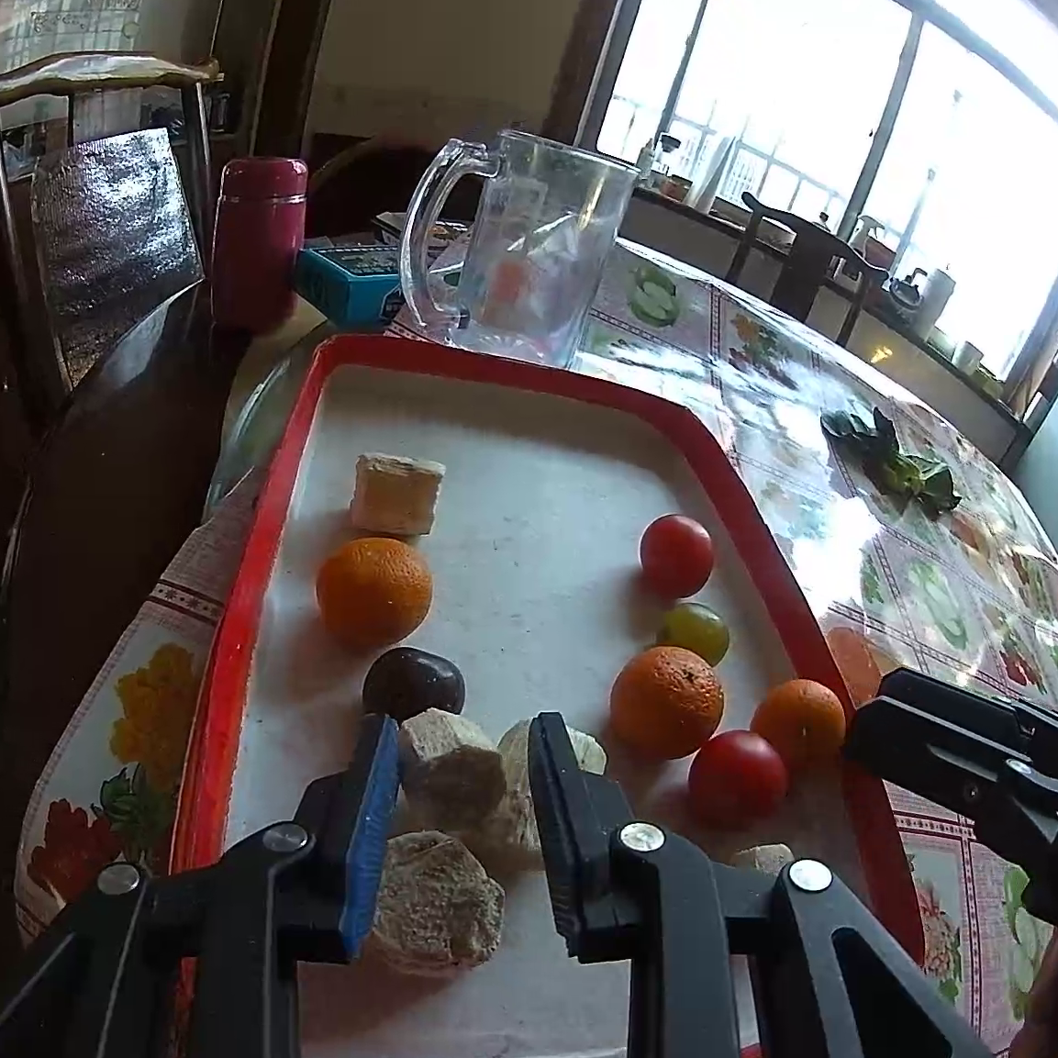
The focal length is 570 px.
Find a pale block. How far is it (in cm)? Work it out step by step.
Location: (396, 493)
Edges: (353, 491), (436, 503)
Apparent size = sqrt((436 - 353)**2 + (503 - 491)**2) = 84 px
Actual size ~ 3.0 cm
Depth = focal length * actual size / apparent size = 570 * 3.0 / 84 = 20.4 cm
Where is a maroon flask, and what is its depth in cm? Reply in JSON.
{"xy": [259, 240], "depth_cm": 32.9}
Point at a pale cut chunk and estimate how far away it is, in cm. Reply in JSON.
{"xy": [450, 777], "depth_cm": 11.8}
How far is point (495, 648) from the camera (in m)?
0.186
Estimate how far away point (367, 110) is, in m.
1.264
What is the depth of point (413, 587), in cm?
16.5
